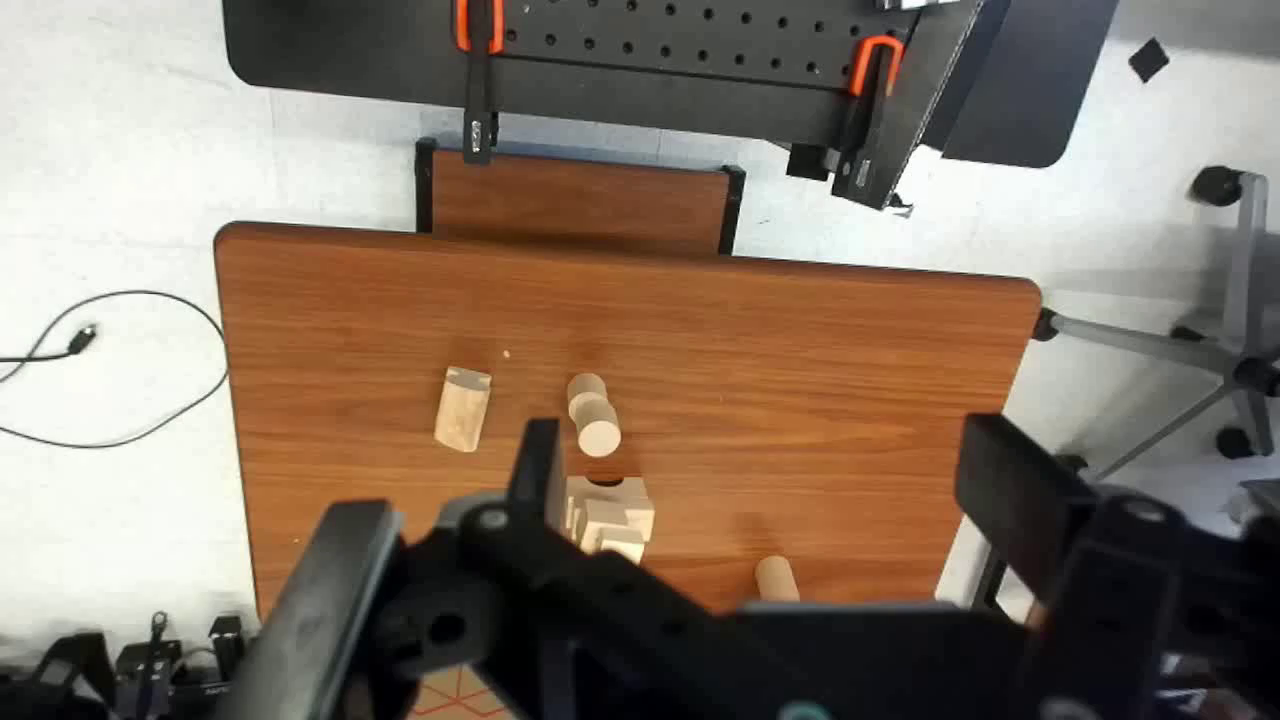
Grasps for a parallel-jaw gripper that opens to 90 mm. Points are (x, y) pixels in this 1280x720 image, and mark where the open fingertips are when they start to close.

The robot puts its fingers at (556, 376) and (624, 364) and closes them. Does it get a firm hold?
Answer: No

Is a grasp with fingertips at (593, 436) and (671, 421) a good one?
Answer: No

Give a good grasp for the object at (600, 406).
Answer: [[562, 417], [629, 409]]

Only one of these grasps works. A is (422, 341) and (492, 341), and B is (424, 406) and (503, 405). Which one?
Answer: B

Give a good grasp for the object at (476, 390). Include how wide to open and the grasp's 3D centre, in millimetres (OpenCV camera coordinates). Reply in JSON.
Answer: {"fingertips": [[427, 396], [499, 409]], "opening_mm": 52, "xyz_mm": [-130, 30, 537]}

